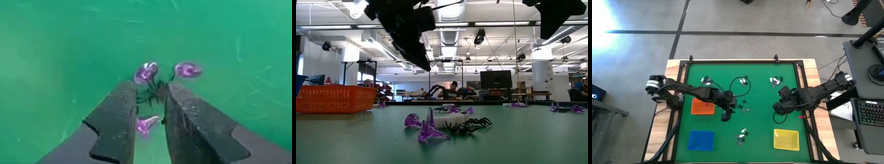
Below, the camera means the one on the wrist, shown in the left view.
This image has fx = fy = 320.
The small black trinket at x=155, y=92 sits 28.9 centimeters from the camera.
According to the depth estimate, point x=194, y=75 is 29.4 centimeters from the camera.
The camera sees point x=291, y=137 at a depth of 31.0 centimeters.
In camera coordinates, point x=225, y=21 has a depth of 29.4 centimeters.
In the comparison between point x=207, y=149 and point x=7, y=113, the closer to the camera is point x=207, y=149.
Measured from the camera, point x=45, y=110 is 27.6 centimeters away.
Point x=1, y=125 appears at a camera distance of 27.2 centimeters.
